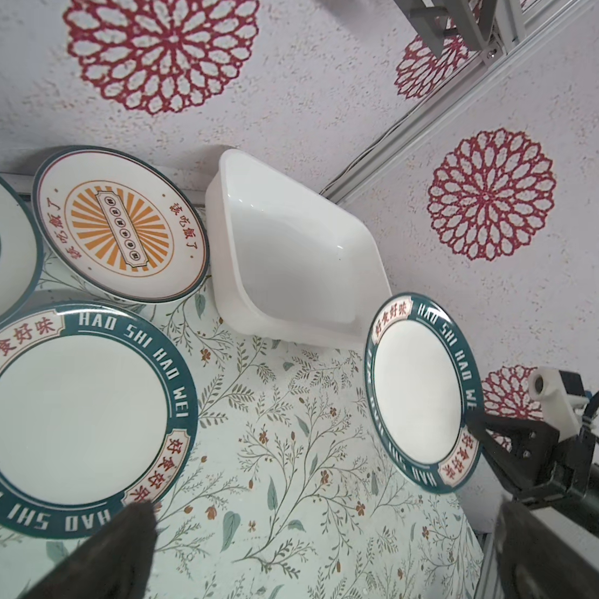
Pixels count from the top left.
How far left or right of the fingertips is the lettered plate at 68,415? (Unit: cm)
20.7 to the left
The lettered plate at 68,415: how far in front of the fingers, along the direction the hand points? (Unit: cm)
17.4
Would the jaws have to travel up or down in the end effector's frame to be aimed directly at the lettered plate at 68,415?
down
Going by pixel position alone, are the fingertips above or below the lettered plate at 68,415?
below
